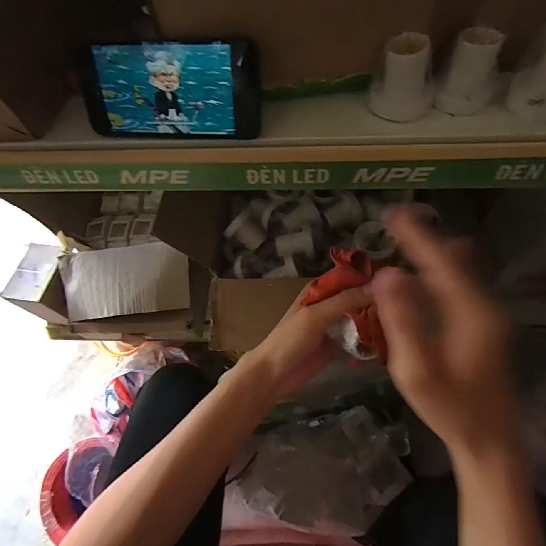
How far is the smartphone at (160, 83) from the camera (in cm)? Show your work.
Edge pixels: (81, 86), (261, 86)
Actual span parallel to the image plane ≈ 16.3 cm
Span in the image = 261 − 81 = 180 px
Focal length ≈ 320 px
Distance from the camera = focal length × actual span / span in the image = 320 × 16.3 / 180 = 29.0 cm
